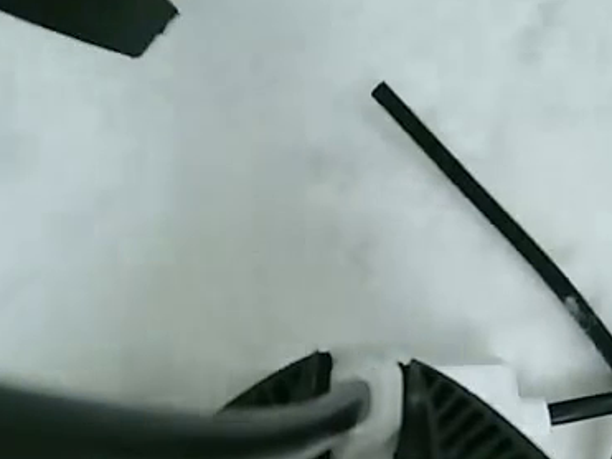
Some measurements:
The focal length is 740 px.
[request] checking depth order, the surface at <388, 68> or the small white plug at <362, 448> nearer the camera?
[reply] The small white plug at <362, 448>.
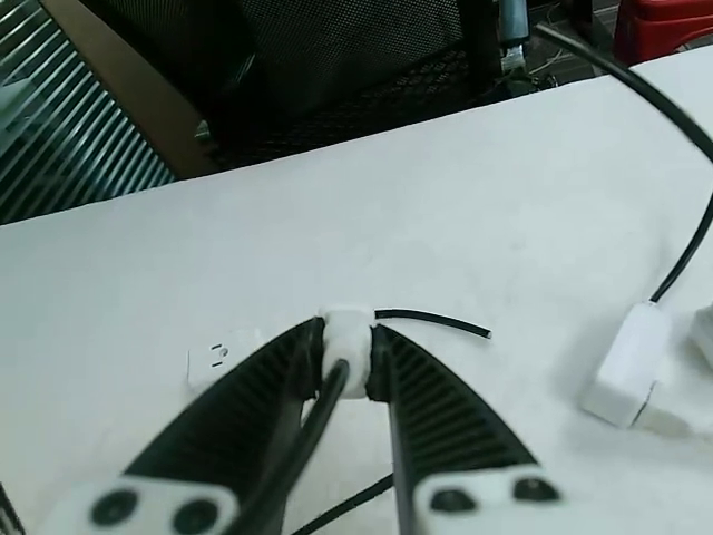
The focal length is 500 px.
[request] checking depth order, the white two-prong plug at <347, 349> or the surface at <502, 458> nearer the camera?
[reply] The surface at <502, 458>.
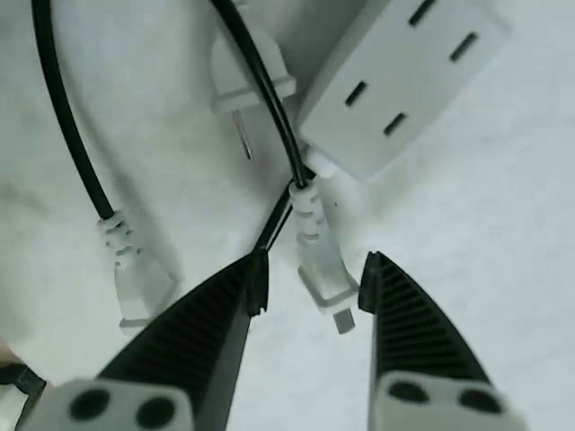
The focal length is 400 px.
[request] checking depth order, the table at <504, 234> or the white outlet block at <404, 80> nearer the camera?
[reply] The white outlet block.
